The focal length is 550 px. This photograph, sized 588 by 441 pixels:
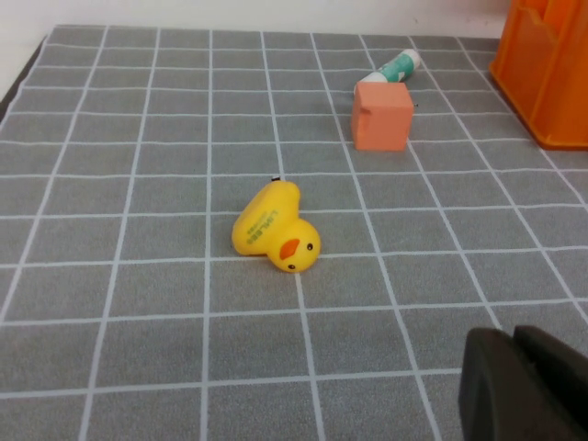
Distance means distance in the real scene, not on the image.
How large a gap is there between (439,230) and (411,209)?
0.024 metres

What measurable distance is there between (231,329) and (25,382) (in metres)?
0.092

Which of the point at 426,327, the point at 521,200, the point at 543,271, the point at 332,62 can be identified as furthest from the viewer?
the point at 332,62

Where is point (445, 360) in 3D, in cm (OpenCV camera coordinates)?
(7.3, 6.3, 26.3)

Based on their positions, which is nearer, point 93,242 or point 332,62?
point 93,242

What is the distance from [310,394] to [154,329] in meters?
0.081

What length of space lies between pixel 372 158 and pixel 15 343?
0.251 meters

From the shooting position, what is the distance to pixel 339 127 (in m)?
0.426

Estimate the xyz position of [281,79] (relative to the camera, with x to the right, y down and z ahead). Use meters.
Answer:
(-0.008, -0.129, 0.483)

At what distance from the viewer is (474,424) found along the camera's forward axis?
0.335 feet

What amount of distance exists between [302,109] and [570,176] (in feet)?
0.657

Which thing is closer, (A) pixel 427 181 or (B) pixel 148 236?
(B) pixel 148 236

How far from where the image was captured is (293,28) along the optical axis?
1.870 feet

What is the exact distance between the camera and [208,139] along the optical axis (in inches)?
15.80

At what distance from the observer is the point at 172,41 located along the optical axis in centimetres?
53.0

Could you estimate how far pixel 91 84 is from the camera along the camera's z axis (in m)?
0.457

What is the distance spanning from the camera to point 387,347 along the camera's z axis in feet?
0.875

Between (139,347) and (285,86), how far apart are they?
0.285 metres

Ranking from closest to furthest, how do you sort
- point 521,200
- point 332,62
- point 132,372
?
point 132,372 < point 521,200 < point 332,62

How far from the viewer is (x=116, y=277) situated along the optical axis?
0.957 ft

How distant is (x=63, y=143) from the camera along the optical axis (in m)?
0.387

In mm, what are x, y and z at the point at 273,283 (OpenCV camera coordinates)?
(-9, 30, 295)

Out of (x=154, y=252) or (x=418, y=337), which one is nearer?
(x=418, y=337)
